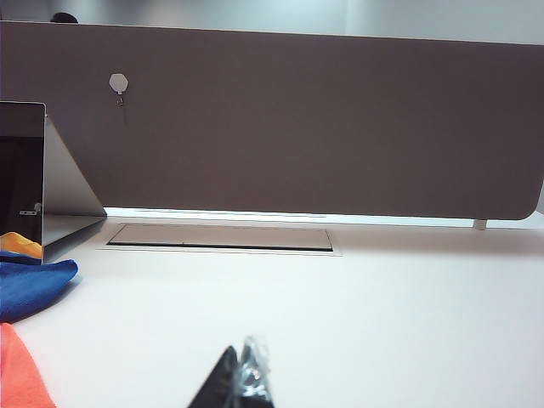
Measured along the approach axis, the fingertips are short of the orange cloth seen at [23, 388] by 12.2 centimetres.
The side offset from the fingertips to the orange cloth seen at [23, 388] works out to 20.1 centimetres to the left.
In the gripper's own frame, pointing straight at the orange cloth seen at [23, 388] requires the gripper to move down.
